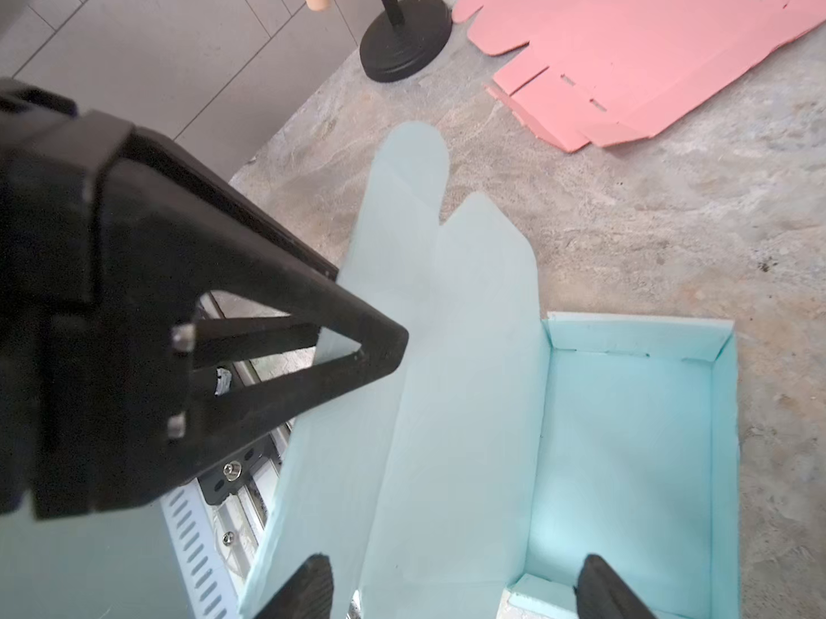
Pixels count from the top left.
the way the pink cardboard cutout located at (622, 61) has to move sideways to be horizontally centred in the shot: left.
Along the image's vertical axis, the light blue paper box located at (543, 443) is displaced from the pink cardboard cutout located at (622, 61) in this direction: down.
Keeping the gripper fixed, to line up with it the light blue paper box located at (543, 443) would have to be pushed in this view to the left.
